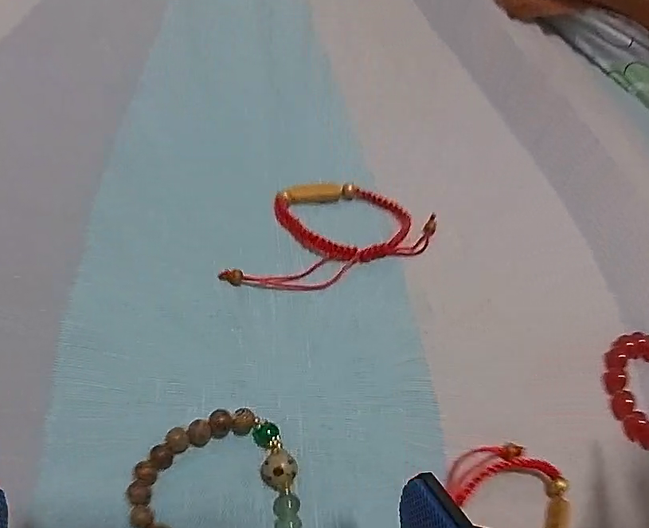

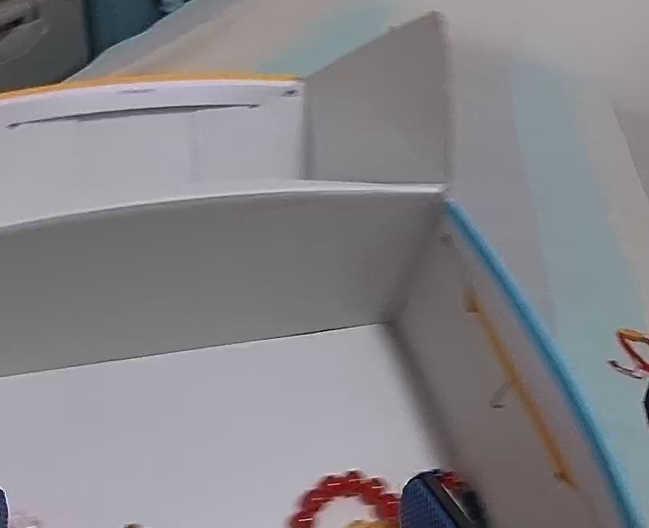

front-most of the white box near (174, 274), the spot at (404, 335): The white box near (174, 274).
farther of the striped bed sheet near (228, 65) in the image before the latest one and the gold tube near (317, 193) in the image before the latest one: The striped bed sheet.
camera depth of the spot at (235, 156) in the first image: 26.3 centimetres.
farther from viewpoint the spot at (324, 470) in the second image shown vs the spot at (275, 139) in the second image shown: The spot at (275, 139) in the second image shown.
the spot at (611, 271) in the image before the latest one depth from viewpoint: 28.8 centimetres.
